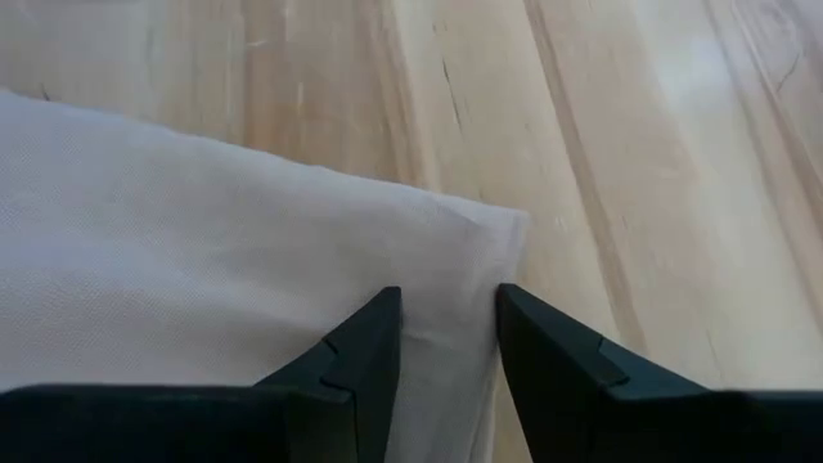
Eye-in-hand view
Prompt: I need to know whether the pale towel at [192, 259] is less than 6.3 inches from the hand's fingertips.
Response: yes

